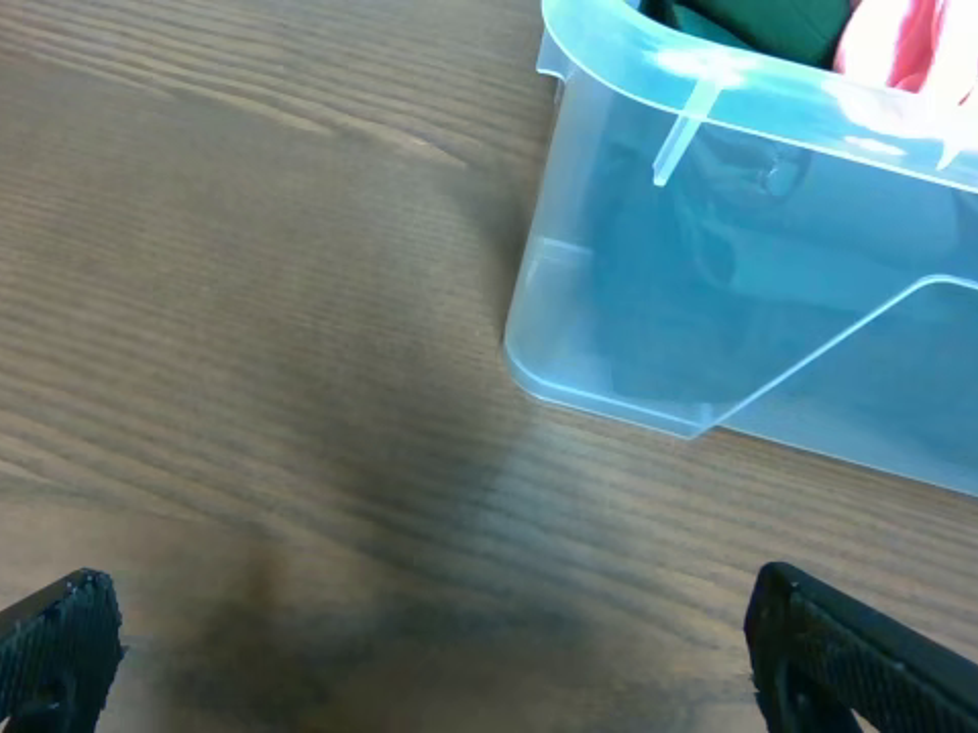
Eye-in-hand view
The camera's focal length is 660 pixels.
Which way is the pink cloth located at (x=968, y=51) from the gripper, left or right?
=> The answer is right.
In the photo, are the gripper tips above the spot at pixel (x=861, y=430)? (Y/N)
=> N.
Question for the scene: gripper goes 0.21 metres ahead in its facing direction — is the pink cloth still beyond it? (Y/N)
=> N.
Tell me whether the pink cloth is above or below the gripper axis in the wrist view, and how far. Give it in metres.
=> Go 0.071 metres up.
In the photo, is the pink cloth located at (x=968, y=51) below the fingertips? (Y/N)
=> N.
